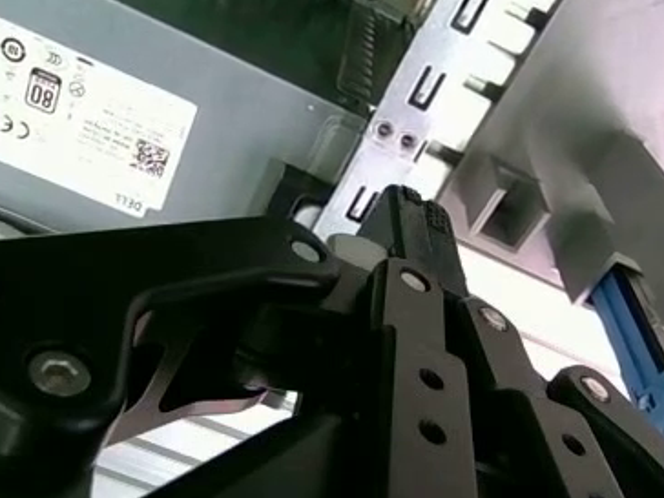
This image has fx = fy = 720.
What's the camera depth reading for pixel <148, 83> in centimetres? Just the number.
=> 20.6
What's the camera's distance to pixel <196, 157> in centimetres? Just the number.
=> 21.6
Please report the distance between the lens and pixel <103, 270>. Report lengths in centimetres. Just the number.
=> 9.2
